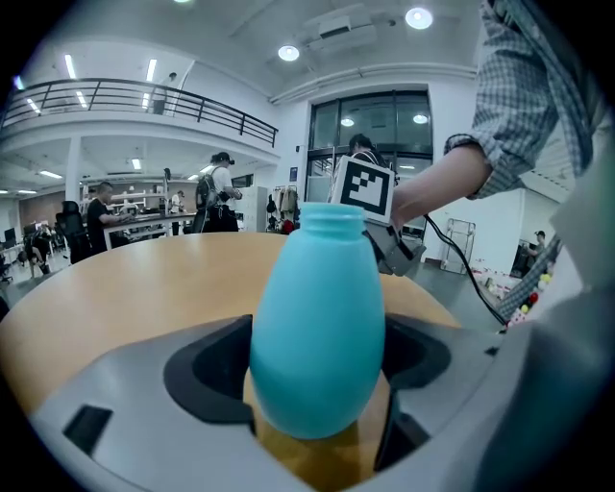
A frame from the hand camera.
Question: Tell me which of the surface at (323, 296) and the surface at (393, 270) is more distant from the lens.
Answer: surface at (393, 270)

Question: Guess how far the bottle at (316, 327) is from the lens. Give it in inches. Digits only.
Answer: 2.3

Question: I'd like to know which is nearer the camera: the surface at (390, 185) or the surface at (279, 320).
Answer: surface at (279, 320)

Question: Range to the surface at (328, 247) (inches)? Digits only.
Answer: 2.6

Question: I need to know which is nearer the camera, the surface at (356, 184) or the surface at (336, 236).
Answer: surface at (336, 236)

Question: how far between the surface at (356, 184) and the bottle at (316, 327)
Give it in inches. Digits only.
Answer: 5.6

